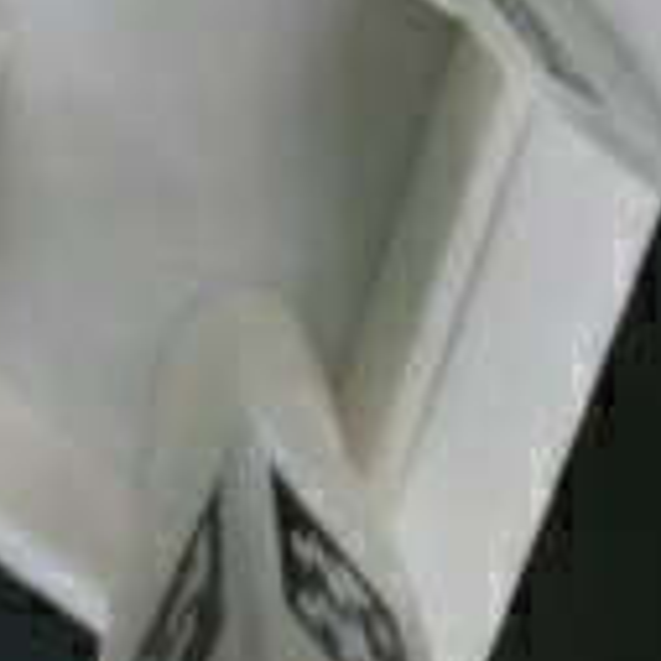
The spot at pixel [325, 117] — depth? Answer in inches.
5.4 in
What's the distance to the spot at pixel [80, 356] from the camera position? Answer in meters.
0.138 m
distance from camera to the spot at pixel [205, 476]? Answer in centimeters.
9.3 cm
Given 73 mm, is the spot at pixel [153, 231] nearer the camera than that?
Nope
